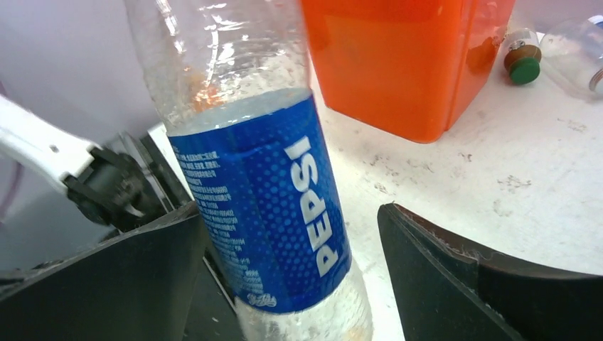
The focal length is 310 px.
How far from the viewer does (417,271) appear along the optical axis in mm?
103

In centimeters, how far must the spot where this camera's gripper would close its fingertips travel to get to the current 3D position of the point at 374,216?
29.3

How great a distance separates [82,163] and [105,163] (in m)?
0.025

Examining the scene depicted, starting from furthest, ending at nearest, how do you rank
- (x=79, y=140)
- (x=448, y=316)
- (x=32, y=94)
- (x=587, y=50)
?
(x=32, y=94) > (x=587, y=50) > (x=79, y=140) > (x=448, y=316)

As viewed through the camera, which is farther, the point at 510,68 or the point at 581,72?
the point at 510,68

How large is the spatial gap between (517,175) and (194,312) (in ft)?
1.503

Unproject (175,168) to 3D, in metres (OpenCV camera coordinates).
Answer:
(-0.231, -0.003, 0.577)

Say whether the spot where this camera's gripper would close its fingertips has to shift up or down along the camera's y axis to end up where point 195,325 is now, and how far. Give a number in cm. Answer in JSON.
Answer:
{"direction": "down", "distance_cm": 17.1}

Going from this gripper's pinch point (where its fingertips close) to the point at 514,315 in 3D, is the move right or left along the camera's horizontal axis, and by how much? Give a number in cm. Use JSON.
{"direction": "right", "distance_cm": 4.4}

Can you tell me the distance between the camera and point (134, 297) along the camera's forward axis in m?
0.082

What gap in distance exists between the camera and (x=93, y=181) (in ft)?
1.241

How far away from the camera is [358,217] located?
0.424 metres

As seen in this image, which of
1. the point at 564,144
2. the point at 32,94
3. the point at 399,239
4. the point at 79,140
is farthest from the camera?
the point at 32,94

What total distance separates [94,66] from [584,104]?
0.831m

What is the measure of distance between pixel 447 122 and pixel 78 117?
2.242 feet

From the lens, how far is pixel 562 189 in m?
0.384

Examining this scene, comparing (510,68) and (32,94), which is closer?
(510,68)

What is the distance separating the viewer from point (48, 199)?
600 millimetres

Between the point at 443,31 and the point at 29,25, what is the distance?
0.623m

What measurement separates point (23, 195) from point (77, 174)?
367 mm

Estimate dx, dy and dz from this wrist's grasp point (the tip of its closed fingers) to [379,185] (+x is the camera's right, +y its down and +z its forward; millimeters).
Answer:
(119, 5, 300)

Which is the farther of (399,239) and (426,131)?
(426,131)

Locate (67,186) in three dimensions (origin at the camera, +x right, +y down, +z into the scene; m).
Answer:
(-0.277, 0.020, 0.365)

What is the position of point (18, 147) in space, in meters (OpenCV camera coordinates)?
(-0.322, -0.026, 0.349)

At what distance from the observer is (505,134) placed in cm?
45.6

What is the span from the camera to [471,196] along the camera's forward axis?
405 millimetres

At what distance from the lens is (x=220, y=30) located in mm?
93
